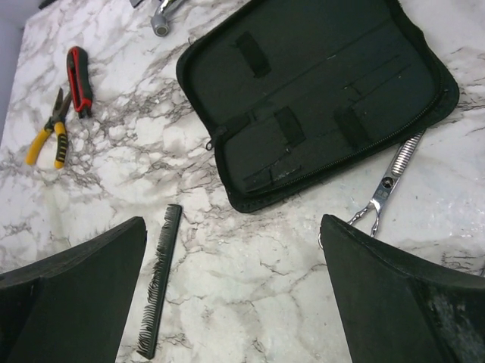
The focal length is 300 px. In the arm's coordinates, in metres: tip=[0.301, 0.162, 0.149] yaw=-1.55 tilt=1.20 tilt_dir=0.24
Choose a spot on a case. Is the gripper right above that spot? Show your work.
Case: pixel (301, 87)
Going straight down, the gripper lands at: (314, 239)
Error right in the picture ≈ 0.004 m
Error up in the picture ≈ 0.142 m
Picture right, in the arm's axes = (cos(yaw), sin(yaw)) = (cos(-1.55), sin(-1.55)) = (0.021, -1.000)
Picture up, in the arm's axes = (-sin(yaw), cos(yaw)) = (1.000, 0.021)
Move = error right × picture right + error up × picture up = 0.004 × (0.021, -1.000) + 0.142 × (1.000, 0.021) = (0.142, -0.001) m
Goal = tip + move = (0.301, 0.162) + (0.142, -0.001) = (0.443, 0.161) m
Length of the move = √(0.142² + (-0.001)²) = 0.142 m
Lined up (within 0.02 m)? 0.142 ≥ 0.02, so no
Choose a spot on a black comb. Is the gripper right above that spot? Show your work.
Black comb: pixel (157, 287)
Going straight down, the gripper lands at: (314, 239)
Error right in the picture ≈ -0.186 m
Error up in the picture ≈ -0.044 m
Picture right, in the arm's axes = (cos(yaw), sin(yaw)) = (cos(-1.55), sin(-1.55)) = (0.021, -1.000)
Picture up, in the arm's axes = (-sin(yaw), cos(yaw)) = (1.000, 0.021)
Move = error right × picture right + error up × picture up = -0.186 × (0.021, -1.000) + (-0.044) × (1.000, 0.021) = (-0.048, 0.185) m
Goal = tip + move = (0.301, 0.162) + (-0.048, 0.185) = (0.253, 0.347) m
Length of the move = √((-0.048)² + 0.185²) = 0.191 m
Lined up (within 0.02 m)? 0.191 ≥ 0.02, so no
